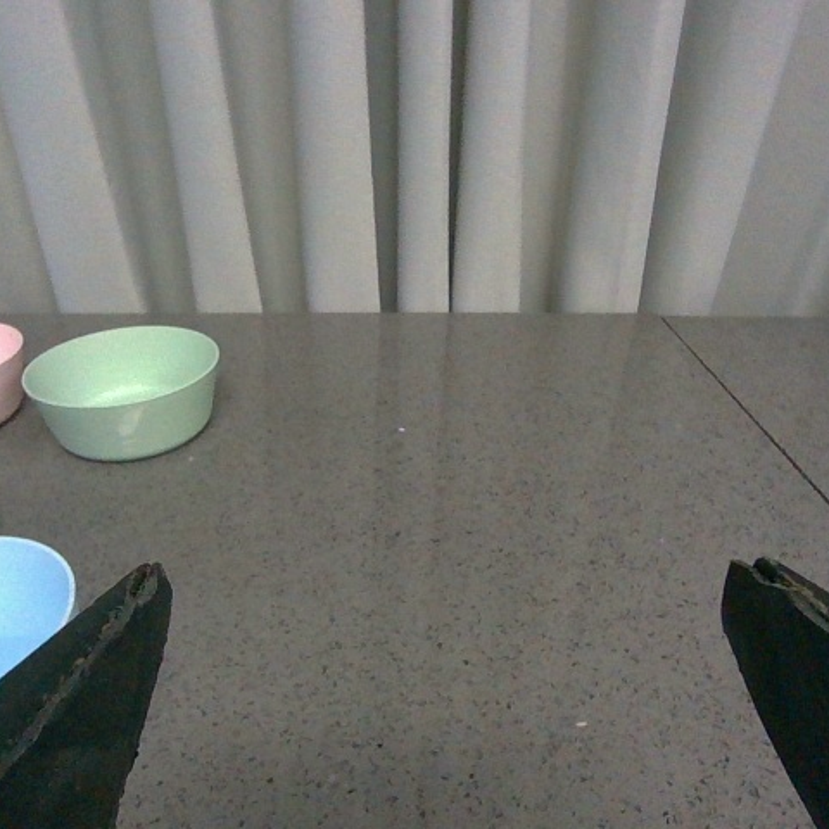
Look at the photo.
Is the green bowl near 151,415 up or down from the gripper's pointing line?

down

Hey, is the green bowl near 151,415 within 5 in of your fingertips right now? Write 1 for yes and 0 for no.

0

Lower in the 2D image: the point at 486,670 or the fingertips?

the point at 486,670

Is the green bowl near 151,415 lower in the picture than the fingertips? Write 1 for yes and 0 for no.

0

